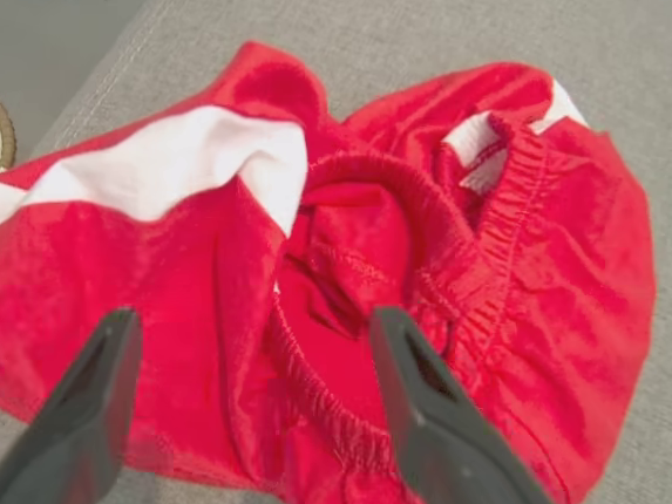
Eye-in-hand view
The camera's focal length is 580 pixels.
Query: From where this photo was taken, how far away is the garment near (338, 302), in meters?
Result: About 0.164 meters.
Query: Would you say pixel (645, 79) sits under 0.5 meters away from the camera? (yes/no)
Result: Yes.
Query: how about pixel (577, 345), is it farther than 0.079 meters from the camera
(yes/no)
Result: Yes.
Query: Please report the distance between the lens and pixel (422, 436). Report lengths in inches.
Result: About 3.2 inches.
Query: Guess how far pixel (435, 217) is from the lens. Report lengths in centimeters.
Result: About 17.2 centimeters.
